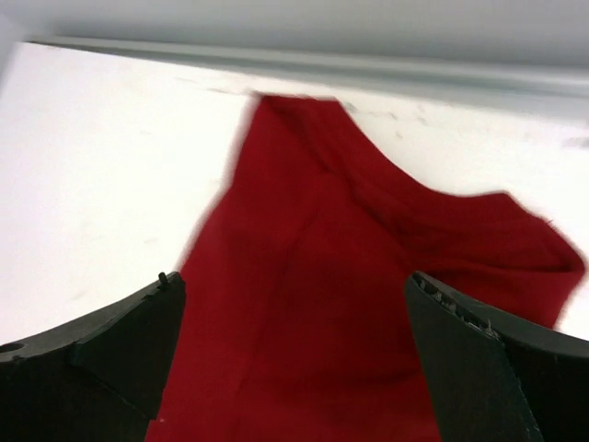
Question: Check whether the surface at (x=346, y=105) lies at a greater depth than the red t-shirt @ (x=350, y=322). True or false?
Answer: True.

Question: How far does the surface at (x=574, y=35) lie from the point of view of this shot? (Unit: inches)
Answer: Around 7.9 in.

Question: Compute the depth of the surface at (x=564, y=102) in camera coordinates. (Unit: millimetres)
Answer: Around 207 mm.

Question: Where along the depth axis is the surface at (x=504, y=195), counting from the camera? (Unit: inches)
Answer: Around 8.1 in.

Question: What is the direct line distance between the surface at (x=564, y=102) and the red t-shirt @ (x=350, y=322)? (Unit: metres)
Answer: Around 0.180 m.

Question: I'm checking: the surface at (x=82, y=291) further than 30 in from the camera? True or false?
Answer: False.

